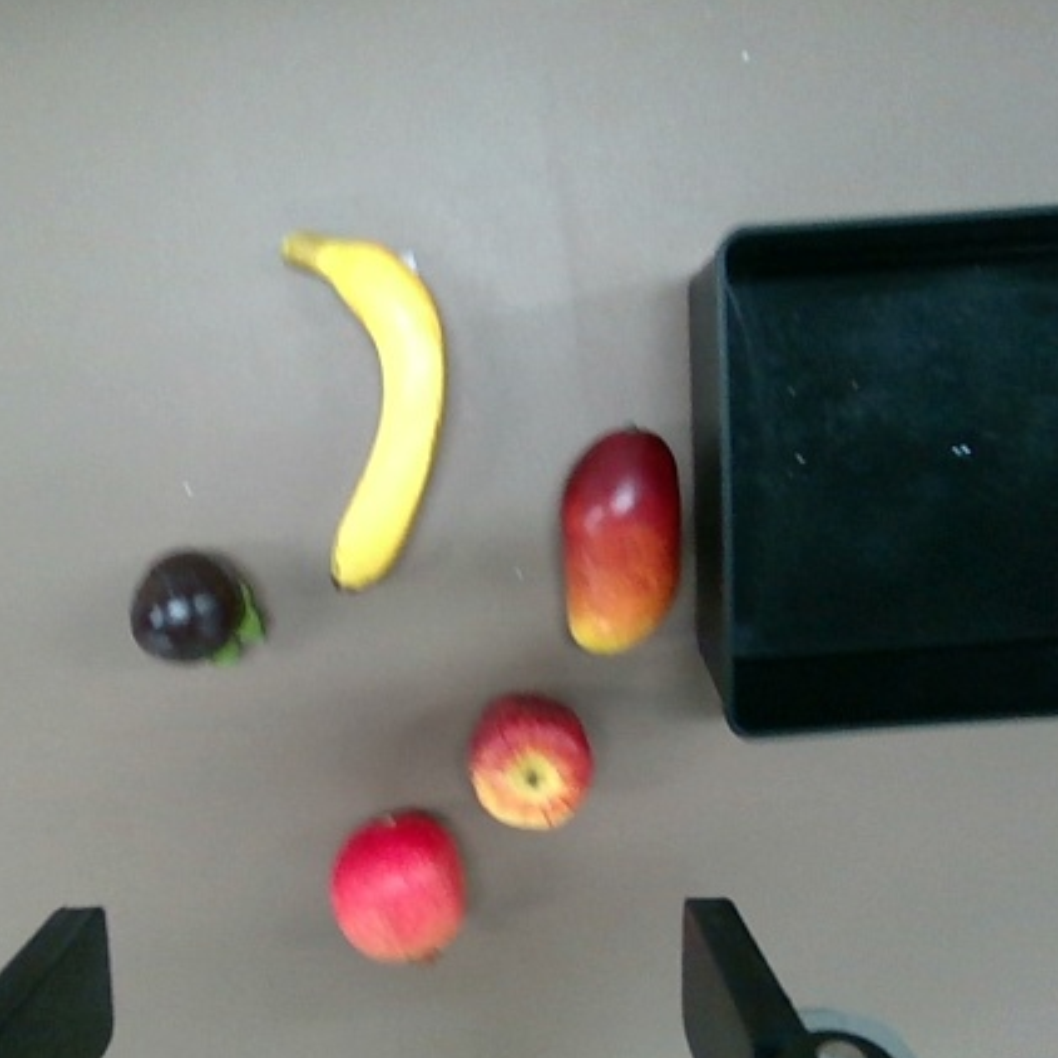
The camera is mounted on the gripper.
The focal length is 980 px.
Q: 0.051 m wide hole, the red apple at <397, 866> pass or not
A) No
B) Yes
A: A
Q: how far away is the banana from the camera in this shot
A) 0.499 m
B) 0.880 m
C) 1.555 m
A: A
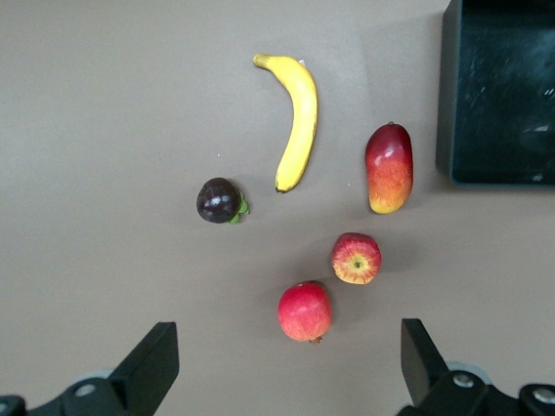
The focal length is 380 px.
Q: 0.1 m wide hole, the pomegranate pass or not
A) Yes
B) No
A: A
Q: how far away is the red apple at <357, 257> from the camera in this shot
A) 0.836 m
B) 0.495 m
C) 0.293 m
D) 1.413 m
A: B
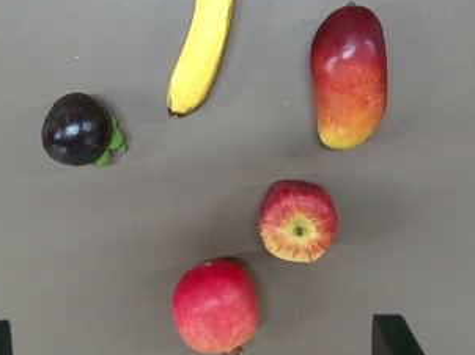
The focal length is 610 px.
Q: how far away is the pomegranate at <214, 307> from the camera in this shot
A) 1.627 m
B) 0.513 m
C) 0.913 m
D) 0.288 m
A: B
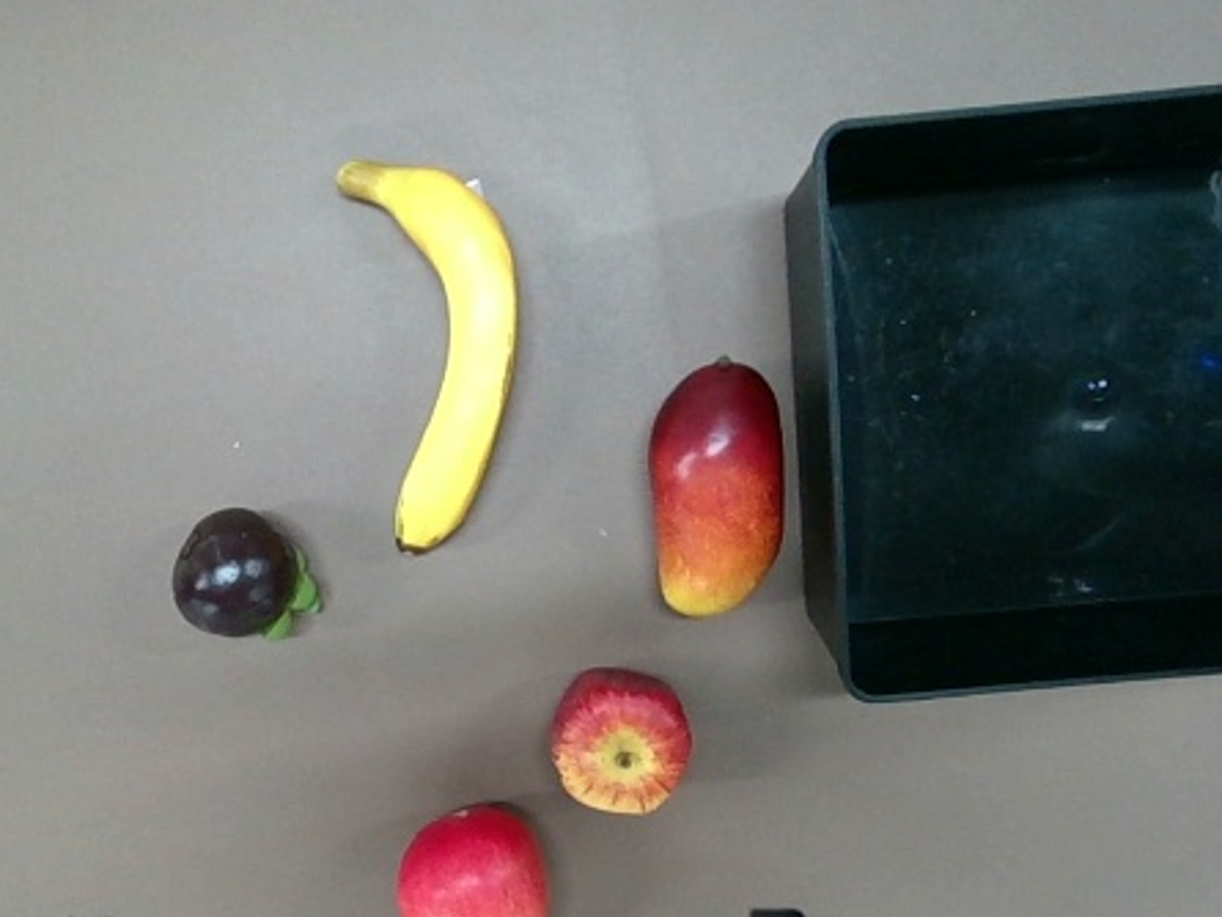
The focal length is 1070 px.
Q: how far away is the red apple at <619, 731> from the camera in this shot
A) 0.495 m
B) 0.939 m
A: A
